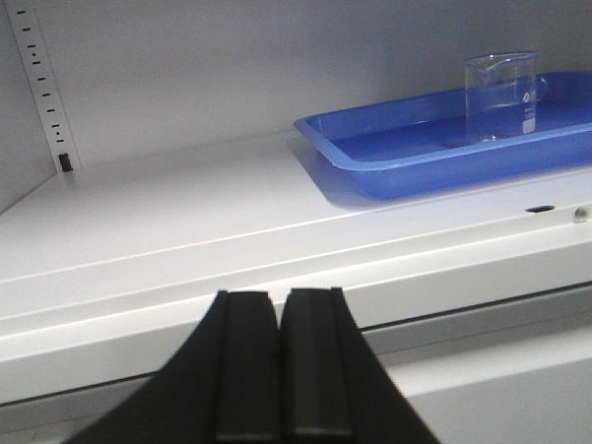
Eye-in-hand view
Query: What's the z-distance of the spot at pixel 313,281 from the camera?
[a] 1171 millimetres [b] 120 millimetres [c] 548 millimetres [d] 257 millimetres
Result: d
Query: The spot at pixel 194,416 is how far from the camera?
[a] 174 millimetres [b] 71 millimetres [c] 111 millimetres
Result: b
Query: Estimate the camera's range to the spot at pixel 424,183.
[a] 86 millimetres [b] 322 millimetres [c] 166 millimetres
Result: b
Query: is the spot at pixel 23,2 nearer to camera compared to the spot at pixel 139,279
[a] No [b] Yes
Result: a
